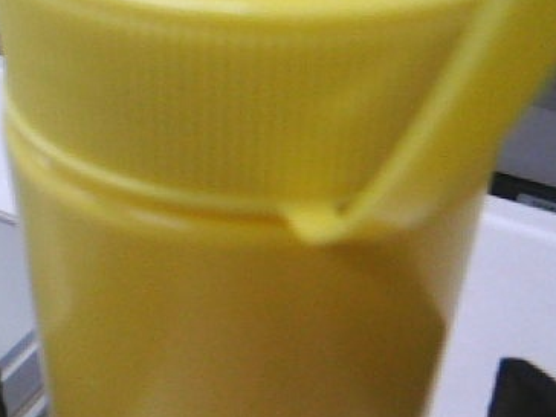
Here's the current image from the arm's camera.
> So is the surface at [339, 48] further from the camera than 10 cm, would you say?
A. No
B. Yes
A
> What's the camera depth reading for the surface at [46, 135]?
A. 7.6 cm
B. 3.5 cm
A
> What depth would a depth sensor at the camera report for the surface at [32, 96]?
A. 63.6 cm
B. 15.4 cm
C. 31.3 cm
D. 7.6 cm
D
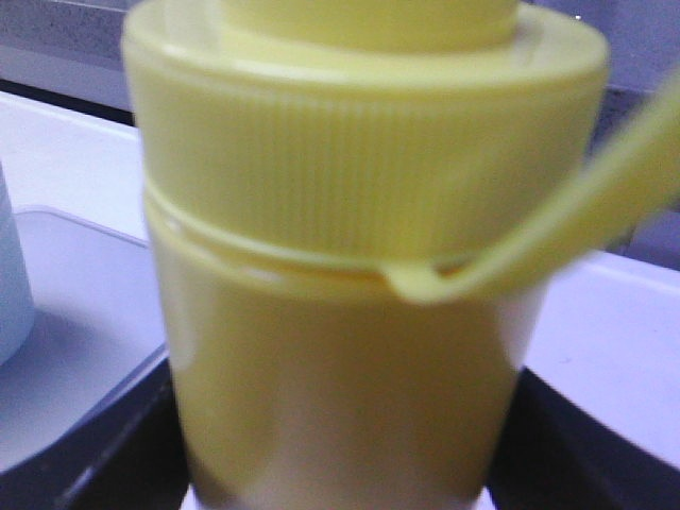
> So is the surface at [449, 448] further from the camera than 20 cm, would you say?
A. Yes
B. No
B
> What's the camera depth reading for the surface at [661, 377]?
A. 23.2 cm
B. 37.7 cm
A
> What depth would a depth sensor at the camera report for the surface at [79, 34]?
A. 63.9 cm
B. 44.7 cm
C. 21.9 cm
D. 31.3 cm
B
